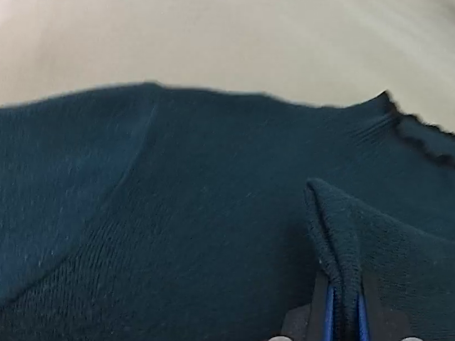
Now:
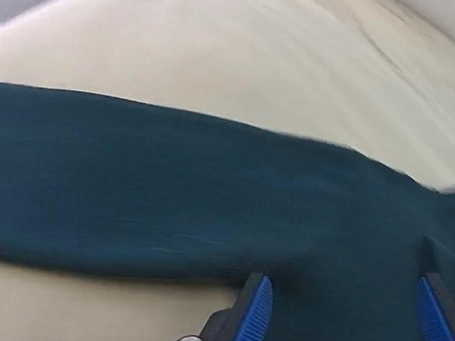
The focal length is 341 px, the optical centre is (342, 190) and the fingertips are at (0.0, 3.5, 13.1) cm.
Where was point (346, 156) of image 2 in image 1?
[129, 98]
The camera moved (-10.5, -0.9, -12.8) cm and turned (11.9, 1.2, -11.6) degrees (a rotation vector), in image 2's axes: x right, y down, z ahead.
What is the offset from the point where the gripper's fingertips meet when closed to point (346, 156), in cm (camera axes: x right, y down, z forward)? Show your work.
In image 1: (129, 98)
Lens distortion: significant, but it mostly cancels in the depth
With the camera's turn undone = (129, 98) rotated by (-11.9, -1.2, 11.6) degrees = (144, 130)
Shift in x = 144 - 346 = -202 px
Pixels from centre = 144 - 342 = -198 px
Depth = (focal length * move right - pixels from centre * move ahead) / shift = (341 * (-10.5) - (-198) * (-12.8)) / (-202) = (-3580.5 - 2534.4) / (-202) = -6114.9 / (-202) = 30.3 cm
Right of the camera = (x - centre x) * depth / focal length = (346 - 342) * 30.3 / 341 = 0.4 cm
Down from the camera = (y - centre y) * depth / focal length = (156 - 190) * 30.3 / 341 = -3.0 cm
From the fingertips = (right, down, depth) - fingertips = (0.4, -3.0, 30.3) - (0.0, 3.5, 13.1) = (0.4, -6.5, 17.2) cm
Would the fingertips close on that exact spot? no
